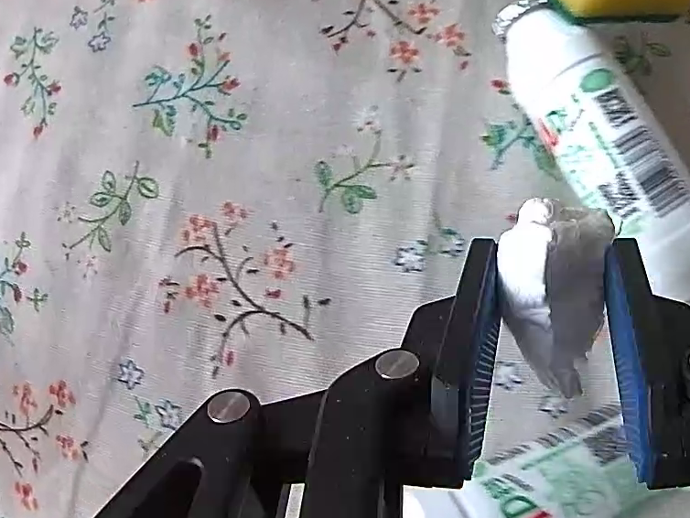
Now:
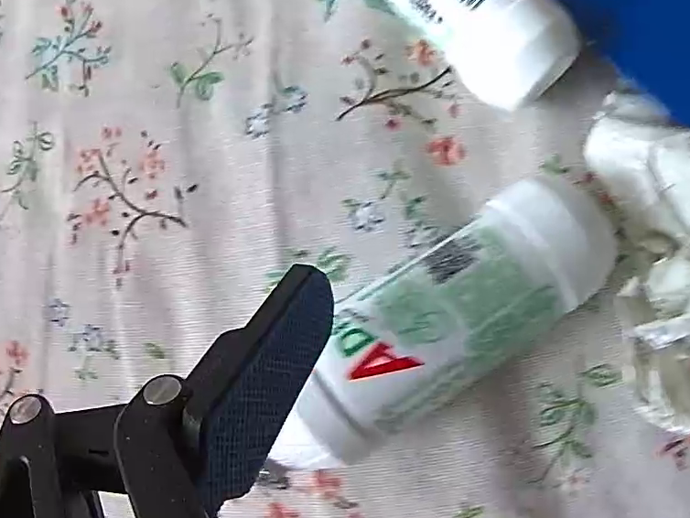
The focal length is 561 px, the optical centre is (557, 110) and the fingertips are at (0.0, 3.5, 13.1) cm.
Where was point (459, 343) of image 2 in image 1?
out of view
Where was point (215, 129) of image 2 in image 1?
[360, 248]
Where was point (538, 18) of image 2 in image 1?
out of view
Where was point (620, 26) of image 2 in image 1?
out of view
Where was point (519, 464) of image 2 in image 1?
out of view
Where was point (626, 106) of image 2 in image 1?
out of view
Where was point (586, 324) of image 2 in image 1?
[674, 496]
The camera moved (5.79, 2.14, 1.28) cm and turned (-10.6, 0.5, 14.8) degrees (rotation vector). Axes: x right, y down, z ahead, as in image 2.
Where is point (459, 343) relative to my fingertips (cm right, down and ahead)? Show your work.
Same point in image 1: out of view, so can't triangulate
Depth ≈ 12.1 cm
Right of the camera ≈ -2.3 cm
Down from the camera ≈ 5.4 cm
From the fingertips = (right, down, depth) − fingertips = (-2.3, 5.4, 12.1) − (0.0, 3.5, 13.1) = (-2.3, 1.9, -1.0) cm
Between the fingers? maybe
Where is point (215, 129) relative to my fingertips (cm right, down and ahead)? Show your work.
Same point in image 1: (360, 248)
Lens distortion: too large to triangulate
Depth ≈ 16.0 cm
Right of the camera ≈ -11.3 cm
Down from the camera ≈ 0.6 cm
From the fingertips = (right, down, depth) − fingertips = (-11.3, 0.6, 16.0) − (0.0, 3.5, 13.1) = (-11.3, -2.9, 2.9) cm
Between the fingers? no
